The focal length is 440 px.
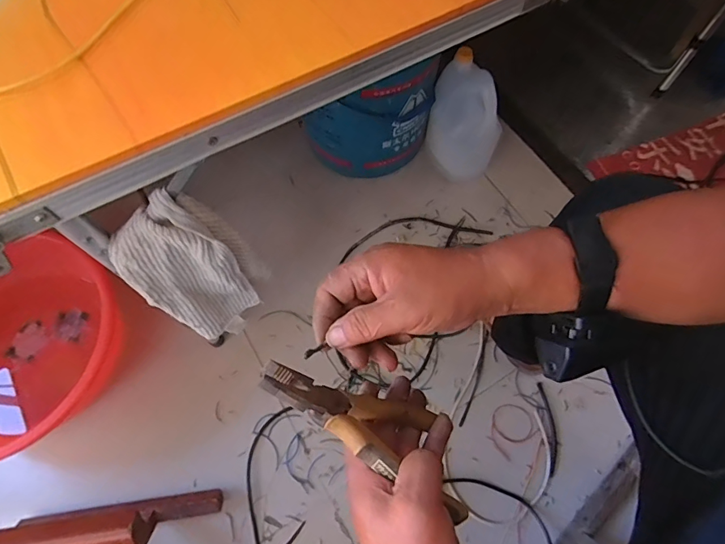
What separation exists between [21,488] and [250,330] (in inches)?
18.72

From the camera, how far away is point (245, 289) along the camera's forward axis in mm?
574

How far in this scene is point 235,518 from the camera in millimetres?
707

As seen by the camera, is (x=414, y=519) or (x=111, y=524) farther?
(x=111, y=524)

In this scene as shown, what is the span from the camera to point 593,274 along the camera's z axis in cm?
28.7

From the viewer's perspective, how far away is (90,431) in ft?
2.649

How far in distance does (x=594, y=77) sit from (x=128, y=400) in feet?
3.942

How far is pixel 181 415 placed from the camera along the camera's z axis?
31.36 inches

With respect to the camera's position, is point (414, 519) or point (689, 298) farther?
point (689, 298)

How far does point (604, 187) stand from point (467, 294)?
0.776 m

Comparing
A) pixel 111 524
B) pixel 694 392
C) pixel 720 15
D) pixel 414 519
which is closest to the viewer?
pixel 414 519

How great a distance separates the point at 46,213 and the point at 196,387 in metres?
0.545

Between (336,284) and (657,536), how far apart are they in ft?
1.129

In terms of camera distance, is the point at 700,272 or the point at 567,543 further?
the point at 567,543

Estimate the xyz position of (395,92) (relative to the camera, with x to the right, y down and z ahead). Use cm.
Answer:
(5.5, -29.5, 71.4)

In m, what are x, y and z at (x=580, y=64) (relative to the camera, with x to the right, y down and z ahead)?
(0.494, -0.470, 0.974)

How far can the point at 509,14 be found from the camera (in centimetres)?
40.9

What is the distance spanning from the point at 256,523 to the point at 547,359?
60.9cm

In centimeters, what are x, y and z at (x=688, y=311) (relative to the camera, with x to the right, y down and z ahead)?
(22.9, 2.8, 30.0)

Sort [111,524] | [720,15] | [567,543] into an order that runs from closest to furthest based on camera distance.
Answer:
1. [111,524]
2. [567,543]
3. [720,15]

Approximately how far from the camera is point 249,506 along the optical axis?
0.717 m

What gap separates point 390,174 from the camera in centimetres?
90.5

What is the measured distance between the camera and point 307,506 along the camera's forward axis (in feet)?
2.344
